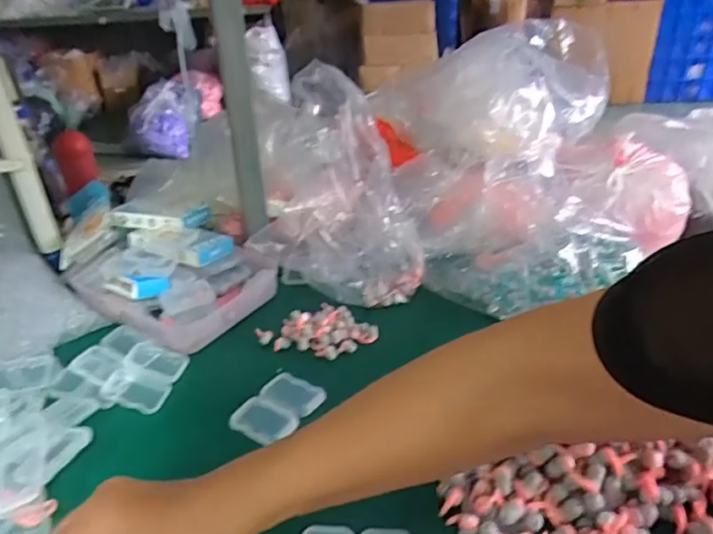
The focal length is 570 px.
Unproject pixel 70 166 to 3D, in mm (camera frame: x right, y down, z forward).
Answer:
(-612, -216, 1209)

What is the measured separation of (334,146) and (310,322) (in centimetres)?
19.3

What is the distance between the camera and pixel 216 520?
1.056 feet

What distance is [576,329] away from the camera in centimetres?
30.9

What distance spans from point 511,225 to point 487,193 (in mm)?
79

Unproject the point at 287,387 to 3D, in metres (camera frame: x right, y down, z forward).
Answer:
(-0.066, 0.115, 0.540)

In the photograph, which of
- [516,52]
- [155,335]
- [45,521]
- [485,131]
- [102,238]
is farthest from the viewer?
[516,52]

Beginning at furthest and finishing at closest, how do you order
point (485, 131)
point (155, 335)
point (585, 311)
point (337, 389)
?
point (485, 131) > point (155, 335) > point (337, 389) > point (585, 311)

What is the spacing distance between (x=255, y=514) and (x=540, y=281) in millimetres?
424

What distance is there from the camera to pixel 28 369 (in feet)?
1.841

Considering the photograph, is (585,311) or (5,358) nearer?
(585,311)

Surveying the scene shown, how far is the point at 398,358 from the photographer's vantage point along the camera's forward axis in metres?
0.581

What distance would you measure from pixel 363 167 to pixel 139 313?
0.301 metres

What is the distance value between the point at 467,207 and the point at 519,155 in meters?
0.099

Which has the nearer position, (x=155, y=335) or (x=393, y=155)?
(x=155, y=335)

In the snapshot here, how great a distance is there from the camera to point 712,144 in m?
0.933

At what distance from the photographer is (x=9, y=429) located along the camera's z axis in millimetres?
470

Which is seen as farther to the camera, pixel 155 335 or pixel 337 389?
pixel 155 335

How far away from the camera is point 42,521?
0.422m

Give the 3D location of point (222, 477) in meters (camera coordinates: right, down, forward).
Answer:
(-0.080, 0.126, 0.338)

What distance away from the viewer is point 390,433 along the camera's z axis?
0.318 meters

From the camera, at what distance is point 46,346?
0.596 metres

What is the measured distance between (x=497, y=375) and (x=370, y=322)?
31.1cm
